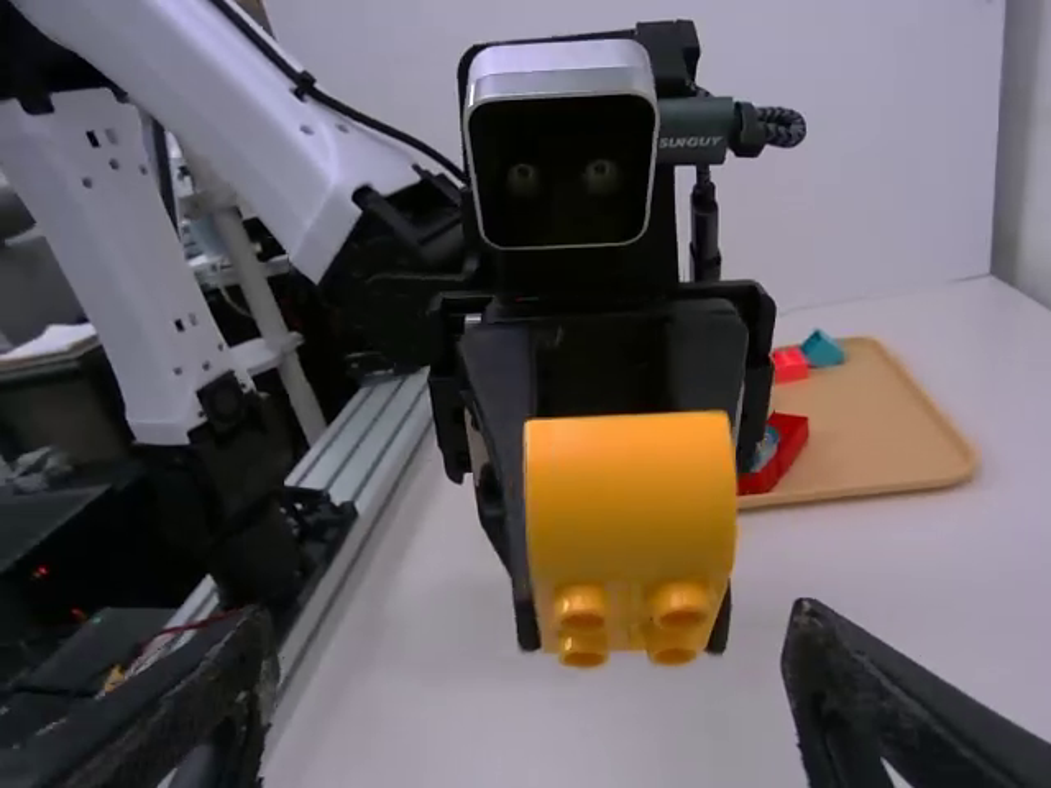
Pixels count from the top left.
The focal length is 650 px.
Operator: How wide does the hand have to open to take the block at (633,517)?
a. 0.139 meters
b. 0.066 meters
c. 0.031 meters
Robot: c. 0.031 meters
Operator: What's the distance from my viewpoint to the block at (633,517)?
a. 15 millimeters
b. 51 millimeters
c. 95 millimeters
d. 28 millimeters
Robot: c. 95 millimeters
